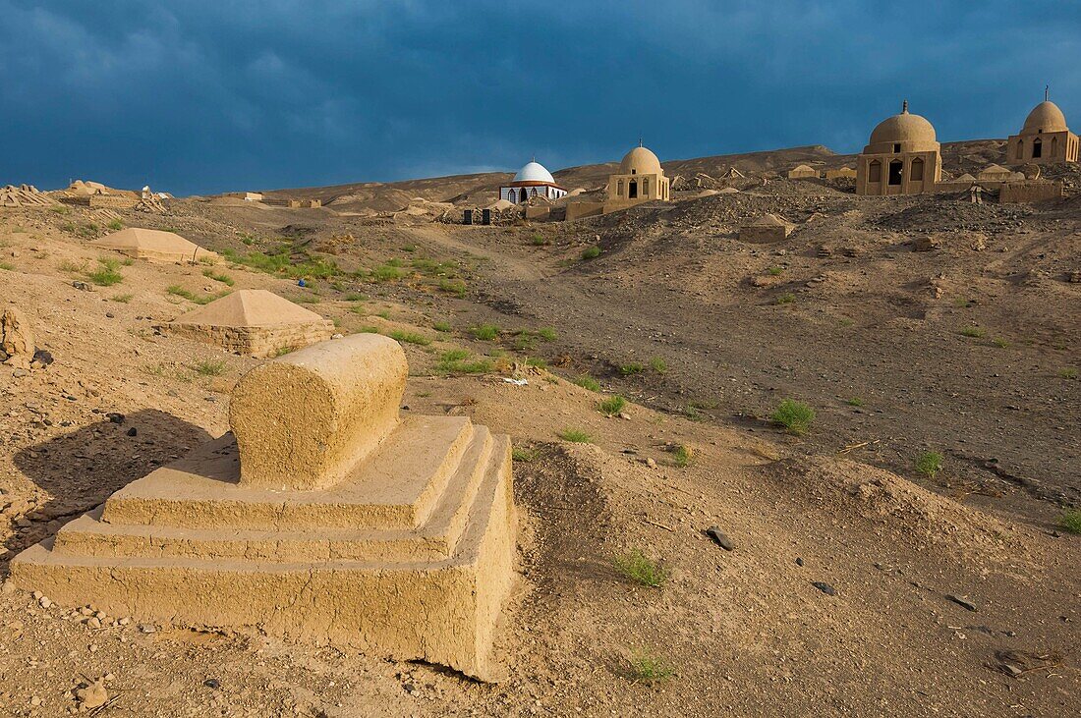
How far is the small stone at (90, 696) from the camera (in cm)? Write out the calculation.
Edges: (77, 701), (107, 690)
True size ≈ 10.4 cm
Apparent size = sqrt((107 - 77)^2 + (701 - 690)^2) = 32 px
Focal length ≈ 690 px
Depth = focal length * true size / apparent size = 690 * 10.4 / 32 = 224.2 cm
